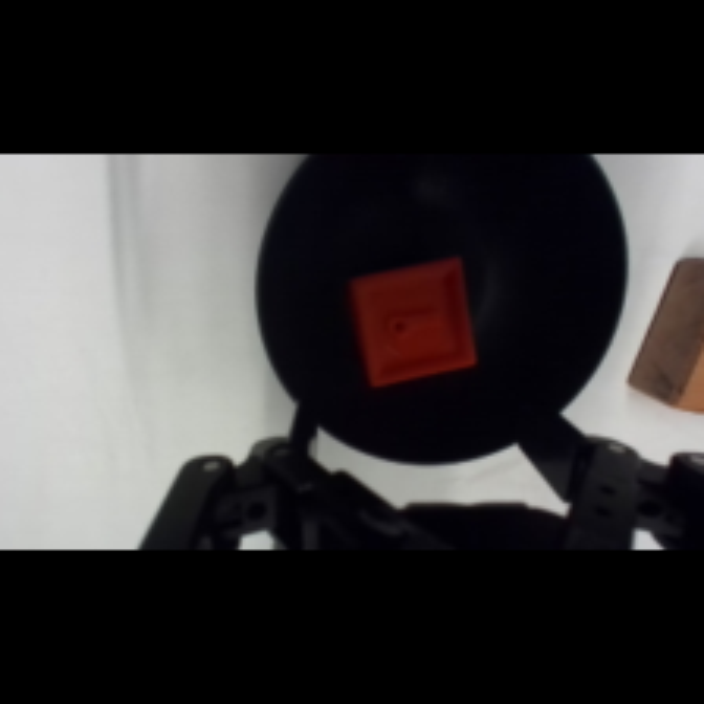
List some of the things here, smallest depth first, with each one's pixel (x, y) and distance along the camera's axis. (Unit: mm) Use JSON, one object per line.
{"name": "red square block", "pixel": [410, 322], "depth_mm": 199}
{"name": "black bowl", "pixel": [542, 237], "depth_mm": 209}
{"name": "brown wooden block", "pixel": [671, 363], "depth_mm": 235}

